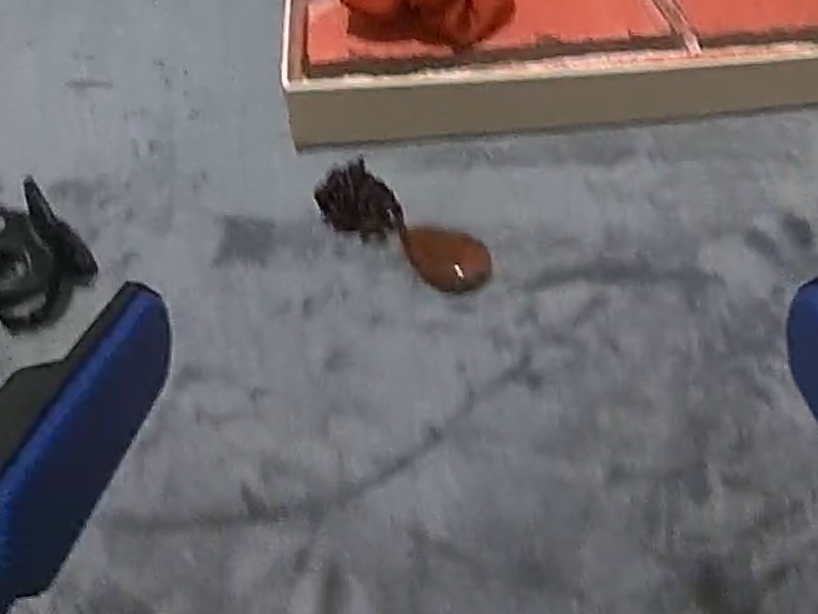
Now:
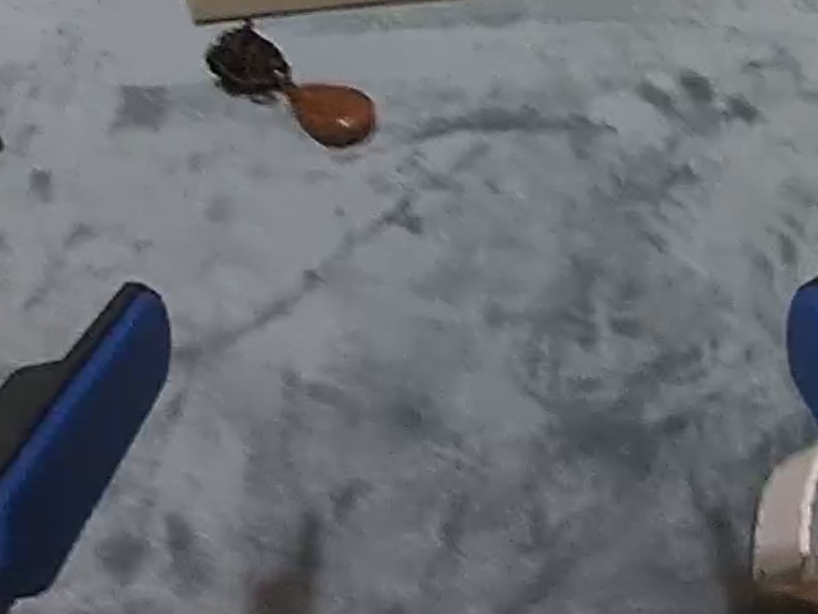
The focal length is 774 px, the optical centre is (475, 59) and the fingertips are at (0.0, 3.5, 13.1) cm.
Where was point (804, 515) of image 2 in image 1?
out of view
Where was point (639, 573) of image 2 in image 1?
out of view
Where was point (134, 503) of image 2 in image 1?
out of view
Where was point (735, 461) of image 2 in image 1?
out of view
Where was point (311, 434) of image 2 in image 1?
[440, 590]
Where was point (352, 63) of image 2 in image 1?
[463, 203]
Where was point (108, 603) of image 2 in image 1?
out of view
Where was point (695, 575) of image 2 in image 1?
out of view
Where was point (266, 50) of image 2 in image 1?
[378, 191]
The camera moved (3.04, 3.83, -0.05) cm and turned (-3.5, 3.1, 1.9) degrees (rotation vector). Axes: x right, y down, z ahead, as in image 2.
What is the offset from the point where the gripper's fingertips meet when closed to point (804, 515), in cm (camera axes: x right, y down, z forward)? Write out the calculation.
Same point in image 1: out of view, so can't triangulate
Depth by eye: about 15.3 cm
Right of the camera: about 8.1 cm
Down from the camera: about 11.2 cm
Offset = (right, down, depth) - fingertips = (8.1, 11.2, 15.3) - (0.0, 3.5, 13.1) = (8.1, 7.7, 2.2) cm
Is that point where the fingertips would close? no
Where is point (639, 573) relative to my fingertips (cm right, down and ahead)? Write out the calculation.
Same point in image 1: out of view, so can't triangulate
Depth by eye: about 16.6 cm
Right of the camera: about 4.3 cm
Down from the camera: about 13.4 cm
Offset = (right, down, depth) - fingertips = (4.3, 13.4, 16.6) - (0.0, 3.5, 13.1) = (4.3, 9.9, 3.5) cm
Is that point where the fingertips would close? no
